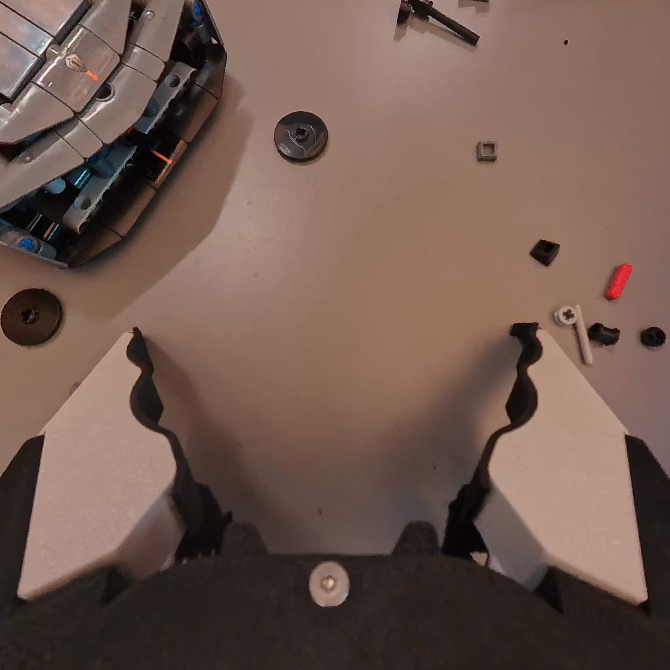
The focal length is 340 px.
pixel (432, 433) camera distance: 133 millimeters
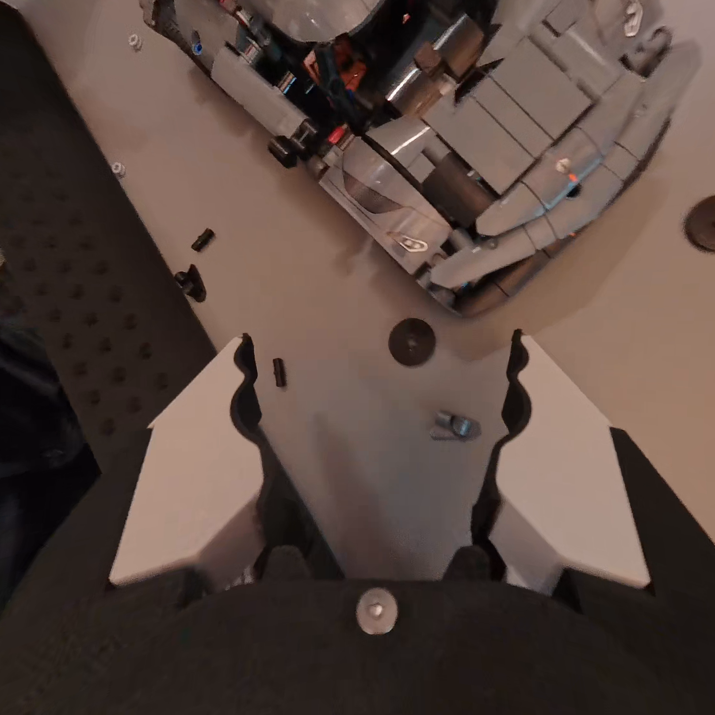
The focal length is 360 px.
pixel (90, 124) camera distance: 278 millimeters
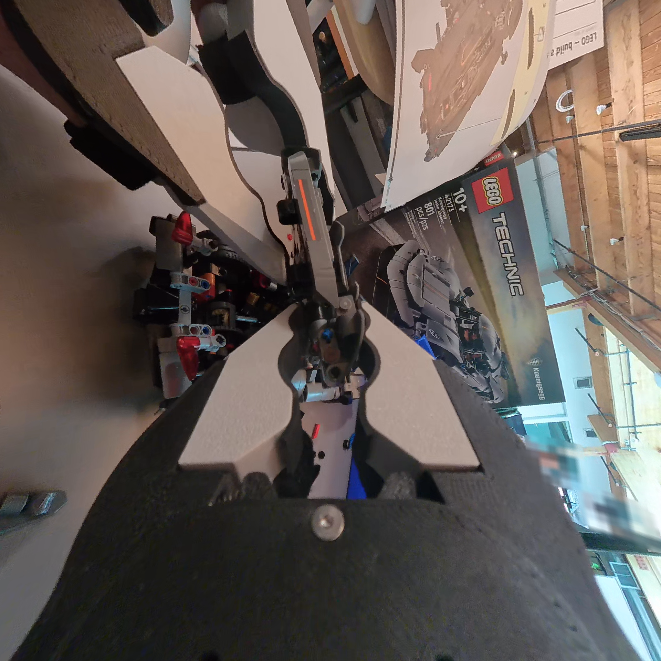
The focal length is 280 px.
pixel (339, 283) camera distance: 112 millimeters
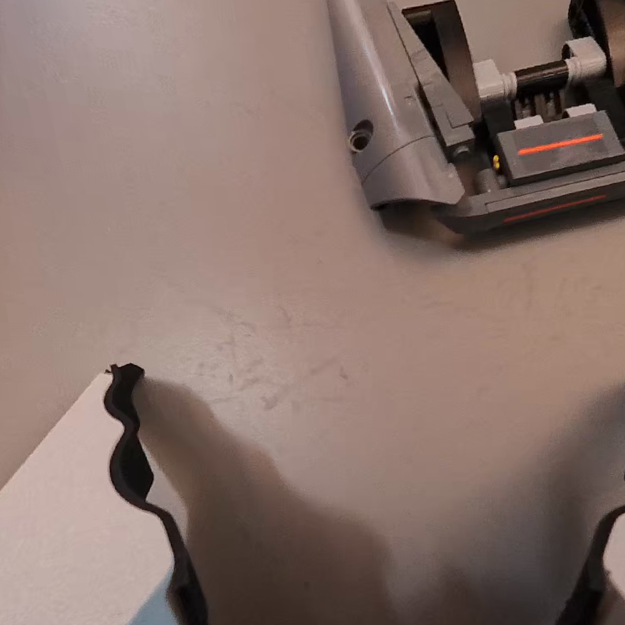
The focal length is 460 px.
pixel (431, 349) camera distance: 136 millimeters
